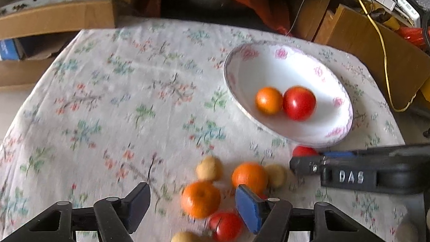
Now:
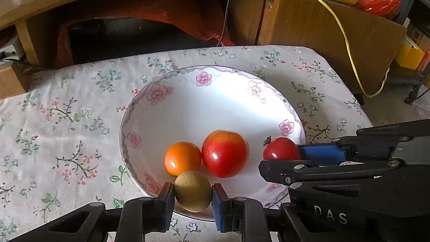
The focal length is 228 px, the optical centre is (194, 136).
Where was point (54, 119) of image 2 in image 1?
[148, 53]
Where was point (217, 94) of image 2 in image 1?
[289, 67]
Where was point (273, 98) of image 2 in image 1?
[330, 79]
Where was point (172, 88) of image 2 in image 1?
[258, 53]
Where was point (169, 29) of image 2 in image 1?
[246, 13]
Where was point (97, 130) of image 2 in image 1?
[191, 69]
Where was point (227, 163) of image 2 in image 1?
[301, 111]
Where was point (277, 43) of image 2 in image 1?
[332, 46]
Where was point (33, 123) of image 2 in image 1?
[126, 52]
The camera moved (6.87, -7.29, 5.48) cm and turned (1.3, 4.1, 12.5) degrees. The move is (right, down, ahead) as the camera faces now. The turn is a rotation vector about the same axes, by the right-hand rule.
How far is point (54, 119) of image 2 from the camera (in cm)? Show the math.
In image 1: (148, 53)
Lens distortion: too large to triangulate
Depth by eye ~ 25.5 cm
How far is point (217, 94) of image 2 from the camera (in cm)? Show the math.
In image 1: (289, 67)
Lens distortion: too large to triangulate
Depth by eye ~ 26.9 cm
